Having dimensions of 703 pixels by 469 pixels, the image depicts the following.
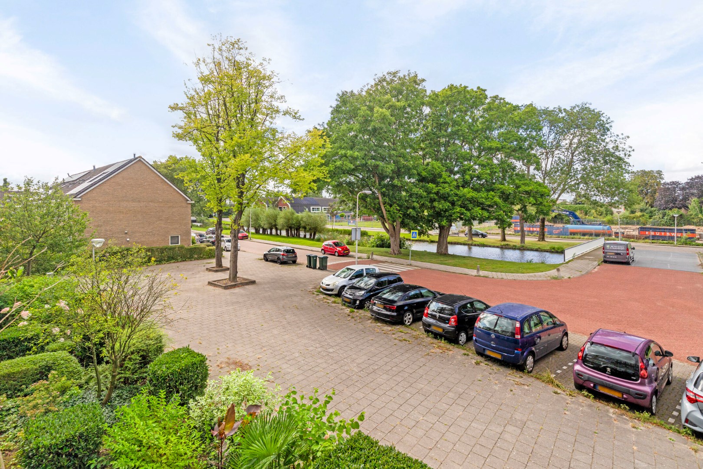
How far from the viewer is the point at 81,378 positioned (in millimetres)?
6070

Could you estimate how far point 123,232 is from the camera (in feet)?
85.7

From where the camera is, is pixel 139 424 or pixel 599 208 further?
pixel 599 208

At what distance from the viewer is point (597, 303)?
14.8 metres

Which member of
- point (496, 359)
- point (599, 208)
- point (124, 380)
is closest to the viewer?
point (124, 380)

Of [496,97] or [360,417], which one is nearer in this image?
[360,417]

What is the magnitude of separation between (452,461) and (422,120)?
91.2 feet

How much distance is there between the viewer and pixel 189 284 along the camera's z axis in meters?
18.0

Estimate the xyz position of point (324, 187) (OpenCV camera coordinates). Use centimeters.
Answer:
(-214, -372, 2491)

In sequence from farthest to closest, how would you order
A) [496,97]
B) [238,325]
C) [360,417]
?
1. [496,97]
2. [238,325]
3. [360,417]

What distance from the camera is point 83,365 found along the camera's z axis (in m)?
7.35

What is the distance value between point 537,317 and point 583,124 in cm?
3967

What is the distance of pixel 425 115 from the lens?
2856 centimetres

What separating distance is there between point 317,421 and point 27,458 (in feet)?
11.1

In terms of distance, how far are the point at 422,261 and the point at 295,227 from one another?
2539 centimetres

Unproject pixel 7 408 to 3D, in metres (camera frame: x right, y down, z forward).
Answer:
(-5.46, 2.77, 5.01)

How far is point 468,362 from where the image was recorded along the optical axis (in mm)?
8758

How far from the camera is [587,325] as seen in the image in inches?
472

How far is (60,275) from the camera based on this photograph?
28.6 ft

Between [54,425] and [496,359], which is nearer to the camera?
[54,425]

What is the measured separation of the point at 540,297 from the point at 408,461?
14968mm

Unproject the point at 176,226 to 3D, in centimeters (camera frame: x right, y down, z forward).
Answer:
(-1652, -80, 2977)

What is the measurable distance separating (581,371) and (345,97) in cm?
2413
